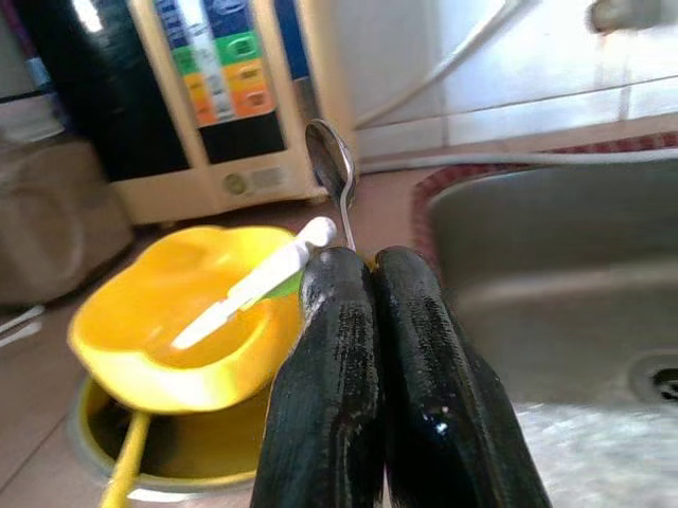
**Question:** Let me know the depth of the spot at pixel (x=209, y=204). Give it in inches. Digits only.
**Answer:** 14.9

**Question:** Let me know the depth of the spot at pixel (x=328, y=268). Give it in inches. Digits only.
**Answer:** 3.4

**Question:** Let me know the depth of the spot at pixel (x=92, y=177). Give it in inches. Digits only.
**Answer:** 13.7

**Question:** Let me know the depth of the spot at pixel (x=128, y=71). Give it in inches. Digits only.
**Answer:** 13.0

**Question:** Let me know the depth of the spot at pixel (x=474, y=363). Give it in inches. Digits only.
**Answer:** 2.5

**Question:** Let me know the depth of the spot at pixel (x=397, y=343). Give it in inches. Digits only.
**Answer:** 2.7

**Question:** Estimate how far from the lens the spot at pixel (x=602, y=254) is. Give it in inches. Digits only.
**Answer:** 17.6

